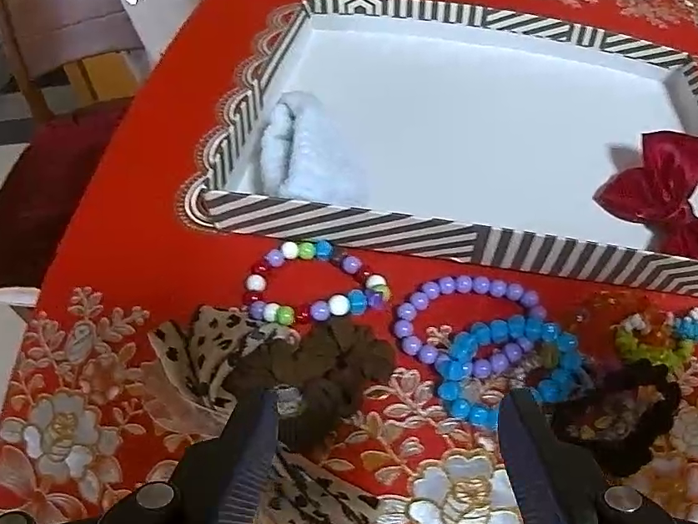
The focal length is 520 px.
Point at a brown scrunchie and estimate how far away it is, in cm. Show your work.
Location: (338, 359)
Edge pixels: (283, 341), (352, 412)
Size in pixels = sqrt((352 - 283)^2 + (412 - 341)^2) = 99 px
Real size: about 4.5 cm
Depth = focal length * real size / size in pixels = 520 * 4.5 / 99 = 23.6 cm
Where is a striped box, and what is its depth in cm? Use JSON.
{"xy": [208, 204], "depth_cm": 26.4}
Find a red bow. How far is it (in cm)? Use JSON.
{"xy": [649, 193], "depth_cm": 29.1}
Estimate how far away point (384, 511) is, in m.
0.209
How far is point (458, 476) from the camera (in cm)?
21.8
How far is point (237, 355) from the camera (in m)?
0.217
